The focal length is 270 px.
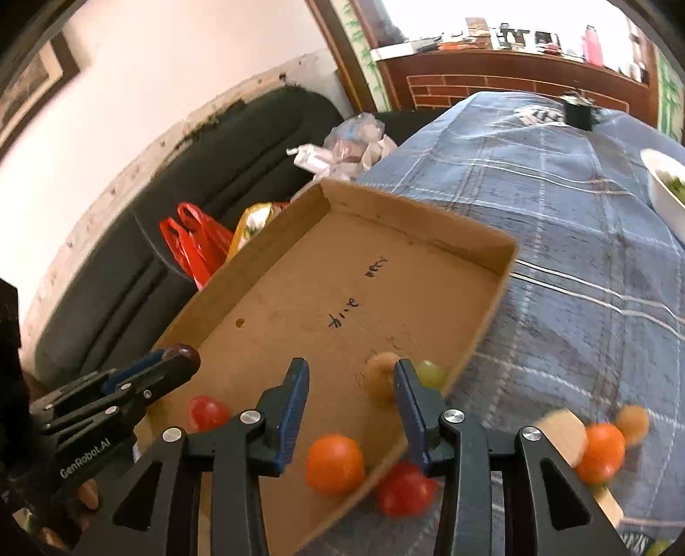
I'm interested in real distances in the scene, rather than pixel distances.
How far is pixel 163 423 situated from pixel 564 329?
347 millimetres

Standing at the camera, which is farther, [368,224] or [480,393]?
[368,224]

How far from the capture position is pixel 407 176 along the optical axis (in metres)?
0.294

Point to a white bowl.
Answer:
(667, 192)

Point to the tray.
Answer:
[500,275]

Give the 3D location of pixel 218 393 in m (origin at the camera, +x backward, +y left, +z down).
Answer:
(-0.195, 0.106, 0.096)

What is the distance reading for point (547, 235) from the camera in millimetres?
182

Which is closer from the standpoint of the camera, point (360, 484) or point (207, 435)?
point (207, 435)

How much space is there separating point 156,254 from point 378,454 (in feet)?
3.208

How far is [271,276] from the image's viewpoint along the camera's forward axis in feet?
0.852

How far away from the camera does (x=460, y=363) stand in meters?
0.122

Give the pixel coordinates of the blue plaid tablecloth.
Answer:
(584,240)

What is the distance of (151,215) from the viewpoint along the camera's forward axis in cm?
78.6

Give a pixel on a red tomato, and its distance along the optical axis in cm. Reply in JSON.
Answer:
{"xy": [406, 488], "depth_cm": 9.8}

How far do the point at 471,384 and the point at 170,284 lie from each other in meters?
0.970

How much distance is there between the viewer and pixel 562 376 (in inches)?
4.64

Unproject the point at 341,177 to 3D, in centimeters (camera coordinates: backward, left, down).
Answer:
(-78.3, 0.3, -30.4)

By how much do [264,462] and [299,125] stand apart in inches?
49.91

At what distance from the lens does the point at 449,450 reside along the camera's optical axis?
0.209 feet

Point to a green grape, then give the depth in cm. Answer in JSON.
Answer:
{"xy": [431, 374], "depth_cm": 13.7}

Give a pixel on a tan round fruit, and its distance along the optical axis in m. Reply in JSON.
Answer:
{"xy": [380, 378], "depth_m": 0.143}

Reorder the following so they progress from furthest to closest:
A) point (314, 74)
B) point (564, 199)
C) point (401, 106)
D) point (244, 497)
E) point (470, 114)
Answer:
point (314, 74)
point (401, 106)
point (470, 114)
point (564, 199)
point (244, 497)

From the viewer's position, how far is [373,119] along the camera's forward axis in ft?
2.942
